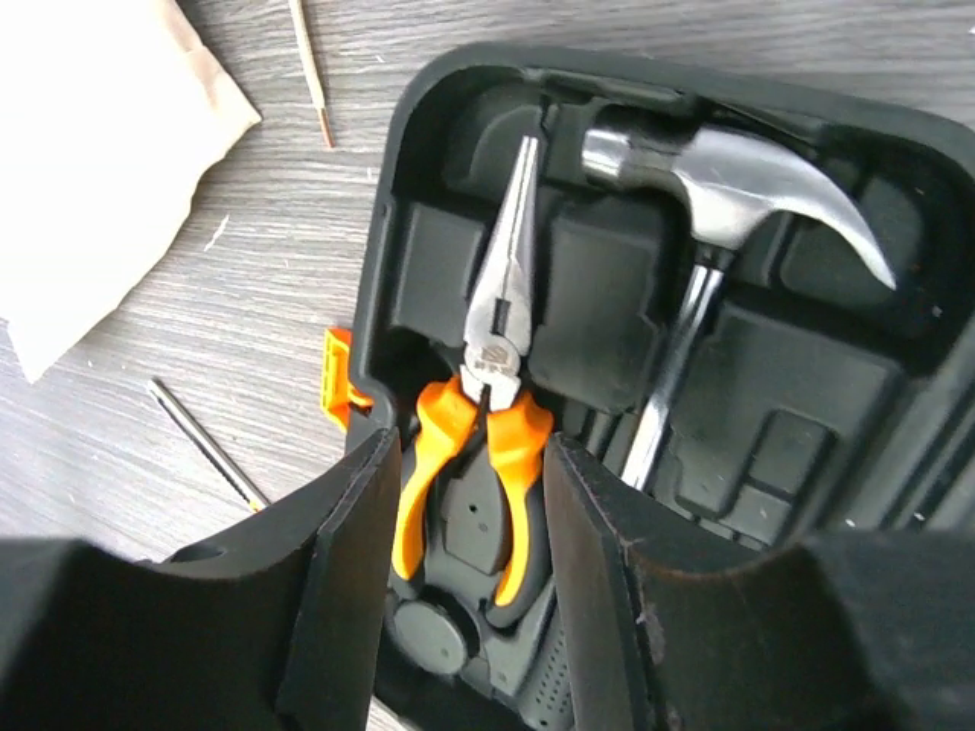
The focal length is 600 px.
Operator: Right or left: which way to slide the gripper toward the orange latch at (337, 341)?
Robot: left
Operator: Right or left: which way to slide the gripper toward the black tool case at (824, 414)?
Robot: right
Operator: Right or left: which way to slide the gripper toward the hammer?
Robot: right
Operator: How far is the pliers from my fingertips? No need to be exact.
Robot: 0.04 m
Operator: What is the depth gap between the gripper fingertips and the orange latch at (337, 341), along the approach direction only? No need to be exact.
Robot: 0.07 m
